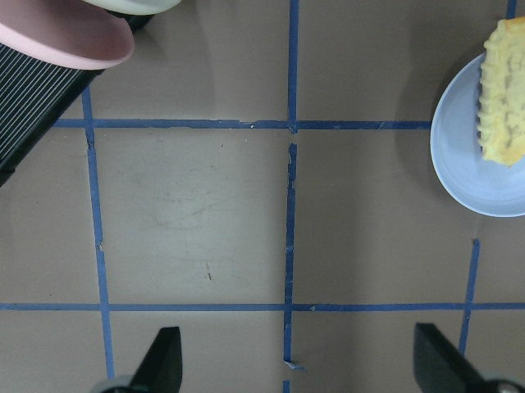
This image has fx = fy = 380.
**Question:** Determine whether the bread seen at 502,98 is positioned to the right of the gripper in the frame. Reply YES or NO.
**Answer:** YES

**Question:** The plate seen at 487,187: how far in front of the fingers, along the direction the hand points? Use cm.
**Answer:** ~31.3 centimetres

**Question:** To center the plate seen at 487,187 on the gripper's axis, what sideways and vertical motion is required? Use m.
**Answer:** right by 0.258 metres, up by 0.035 metres

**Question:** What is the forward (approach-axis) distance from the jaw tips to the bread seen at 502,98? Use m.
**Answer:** ~0.250 metres

